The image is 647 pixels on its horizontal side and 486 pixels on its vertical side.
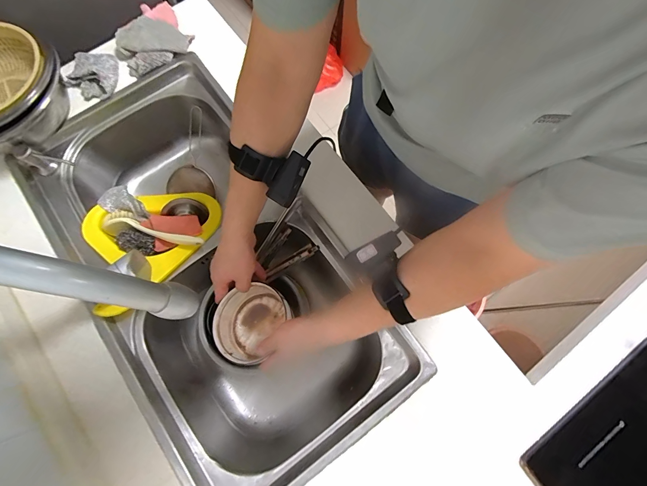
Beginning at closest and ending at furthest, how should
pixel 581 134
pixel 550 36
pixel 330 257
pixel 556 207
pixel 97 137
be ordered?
pixel 550 36, pixel 581 134, pixel 556 207, pixel 330 257, pixel 97 137

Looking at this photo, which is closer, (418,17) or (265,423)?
(418,17)

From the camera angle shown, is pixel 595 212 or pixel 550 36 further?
pixel 595 212

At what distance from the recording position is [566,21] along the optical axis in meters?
0.16

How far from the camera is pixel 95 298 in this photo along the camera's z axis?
225mm

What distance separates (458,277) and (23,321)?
63.8 centimetres

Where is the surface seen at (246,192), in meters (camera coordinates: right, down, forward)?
(-0.104, -0.068, 0.435)

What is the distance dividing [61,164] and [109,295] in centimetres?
53.2

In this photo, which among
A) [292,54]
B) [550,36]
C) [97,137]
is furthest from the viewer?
[97,137]

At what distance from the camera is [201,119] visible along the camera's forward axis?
696mm

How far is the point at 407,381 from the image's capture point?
0.50 m

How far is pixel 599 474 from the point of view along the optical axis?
536 mm

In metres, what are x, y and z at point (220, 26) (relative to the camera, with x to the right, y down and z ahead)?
(-0.222, -0.469, 0.697)

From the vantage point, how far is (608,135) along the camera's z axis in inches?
7.05

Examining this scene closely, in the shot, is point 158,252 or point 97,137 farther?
point 97,137

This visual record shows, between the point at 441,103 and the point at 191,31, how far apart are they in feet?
2.01

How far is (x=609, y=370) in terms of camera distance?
505 millimetres

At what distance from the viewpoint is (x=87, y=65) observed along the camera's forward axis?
0.61 meters

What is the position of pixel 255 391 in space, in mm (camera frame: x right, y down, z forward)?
(-136, 298, 646)

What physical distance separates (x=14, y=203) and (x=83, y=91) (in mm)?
241

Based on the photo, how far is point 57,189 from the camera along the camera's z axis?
24.09 inches

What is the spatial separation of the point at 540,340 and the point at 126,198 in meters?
1.03

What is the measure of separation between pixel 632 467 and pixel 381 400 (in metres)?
0.42
